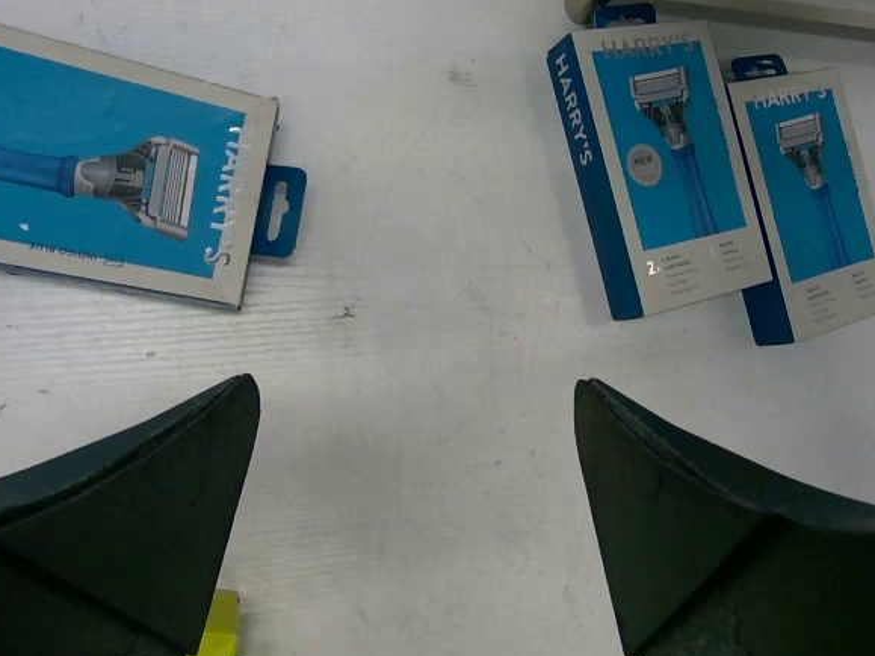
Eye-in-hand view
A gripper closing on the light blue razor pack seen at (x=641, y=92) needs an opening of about 0.12 meters.
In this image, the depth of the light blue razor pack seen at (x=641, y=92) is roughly 0.39 meters.
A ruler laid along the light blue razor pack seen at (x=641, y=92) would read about 0.21 meters.
